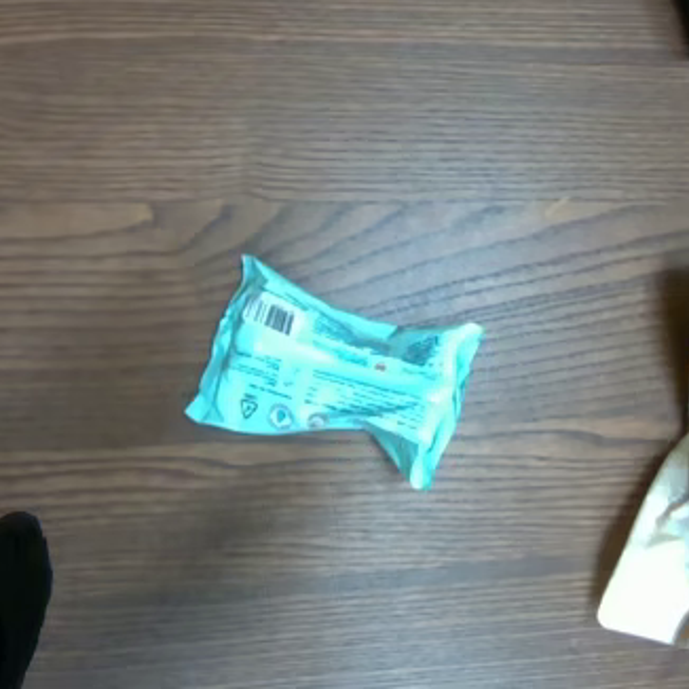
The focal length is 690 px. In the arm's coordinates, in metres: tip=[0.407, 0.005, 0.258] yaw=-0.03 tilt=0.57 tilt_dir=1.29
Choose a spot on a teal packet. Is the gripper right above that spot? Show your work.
Teal packet: pixel (315, 368)
Where the gripper would land: (318, 428)
Offset right in the picture ≈ -0.003 m
Offset up in the picture ≈ 0.029 m
Picture right, in the arm's axes = (cos(yaw), sin(yaw)) = (cos(-0.03), sin(-0.03)) = (1.000, -0.030)
Picture up, in the arm's axes = (-sin(yaw), cos(yaw)) = (0.030, 1.000)
Move = offset right · picture right + offset up · picture up = -0.003 · (1.000, -0.030) + 0.029 · (0.030, 1.000) = (-0.002, 0.029) m
New position = tip + move = (0.407, 0.005) + (-0.002, 0.029) = (0.405, 0.034) m
Distance to move = √((-0.002)² + 0.029²) = 0.029 m
Lined up (within 0.02 m)? 0.029 ≥ 0.02, so no
